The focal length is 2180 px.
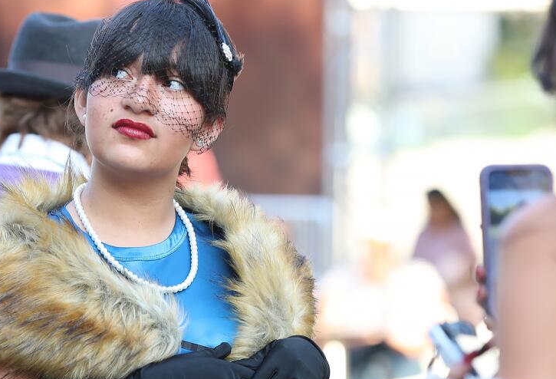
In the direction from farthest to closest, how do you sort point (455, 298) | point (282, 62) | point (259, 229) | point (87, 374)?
point (282, 62) > point (455, 298) > point (259, 229) > point (87, 374)

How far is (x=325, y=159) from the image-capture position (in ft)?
59.6

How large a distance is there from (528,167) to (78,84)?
0.89m

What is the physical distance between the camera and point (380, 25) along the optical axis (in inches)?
767

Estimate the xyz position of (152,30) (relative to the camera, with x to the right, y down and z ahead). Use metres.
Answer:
(-0.23, -0.29, 4.01)

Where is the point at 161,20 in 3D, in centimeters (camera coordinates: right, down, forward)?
(-22, -31, 405)

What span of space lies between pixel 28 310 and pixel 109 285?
0.17 metres

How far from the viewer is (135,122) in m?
3.92

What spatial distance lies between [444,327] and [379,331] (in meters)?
9.77

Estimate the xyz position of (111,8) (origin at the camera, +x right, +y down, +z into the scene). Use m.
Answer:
(-1.39, -1.52, 18.21)

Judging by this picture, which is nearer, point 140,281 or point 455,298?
point 140,281

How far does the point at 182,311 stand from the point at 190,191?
728 mm

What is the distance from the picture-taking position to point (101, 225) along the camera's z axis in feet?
13.2

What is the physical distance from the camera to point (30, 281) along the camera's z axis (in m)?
3.69

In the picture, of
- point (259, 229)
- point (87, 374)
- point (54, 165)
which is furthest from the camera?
point (54, 165)

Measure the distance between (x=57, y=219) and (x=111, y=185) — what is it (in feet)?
0.40

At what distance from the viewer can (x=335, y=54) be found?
58.0 feet

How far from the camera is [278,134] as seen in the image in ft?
61.0

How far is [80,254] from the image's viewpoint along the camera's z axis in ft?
12.4

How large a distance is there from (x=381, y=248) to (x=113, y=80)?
980cm

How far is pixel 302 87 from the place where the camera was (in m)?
18.5

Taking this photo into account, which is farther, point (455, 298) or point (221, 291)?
point (455, 298)

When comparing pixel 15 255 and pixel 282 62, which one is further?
pixel 282 62
